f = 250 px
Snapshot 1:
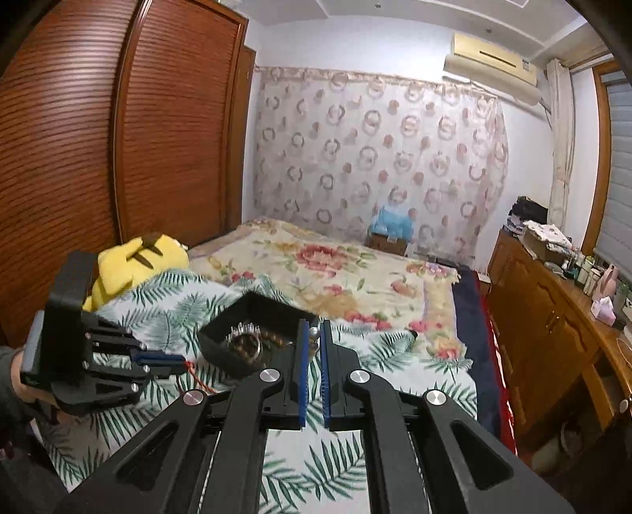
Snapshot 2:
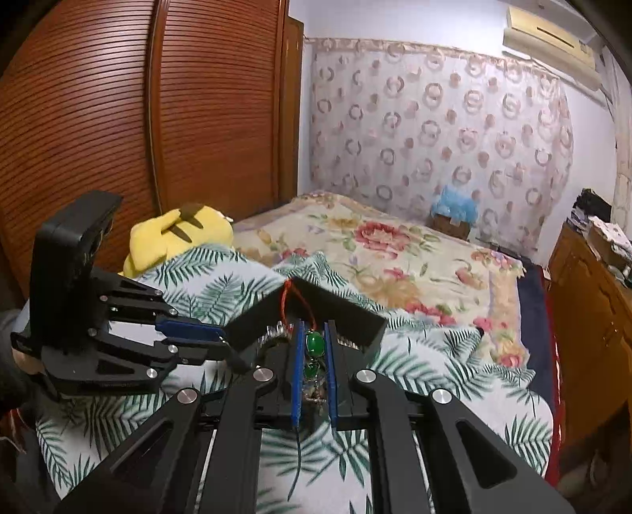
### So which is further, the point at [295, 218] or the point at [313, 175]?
the point at [313, 175]

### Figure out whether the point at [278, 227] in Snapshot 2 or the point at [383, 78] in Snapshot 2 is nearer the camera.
the point at [278, 227] in Snapshot 2

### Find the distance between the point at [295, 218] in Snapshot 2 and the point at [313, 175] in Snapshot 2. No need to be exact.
about 1.30 m

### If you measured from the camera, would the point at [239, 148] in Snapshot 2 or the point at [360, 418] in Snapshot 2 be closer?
the point at [360, 418] in Snapshot 2

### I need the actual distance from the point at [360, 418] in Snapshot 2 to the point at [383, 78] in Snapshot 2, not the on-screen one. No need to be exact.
about 2.20 m

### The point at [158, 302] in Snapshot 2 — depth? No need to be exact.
about 0.18 m

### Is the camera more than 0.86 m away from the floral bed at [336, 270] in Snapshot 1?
yes

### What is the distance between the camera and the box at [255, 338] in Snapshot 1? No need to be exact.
about 0.32 m

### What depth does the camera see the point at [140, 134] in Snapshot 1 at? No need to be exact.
about 0.72 m

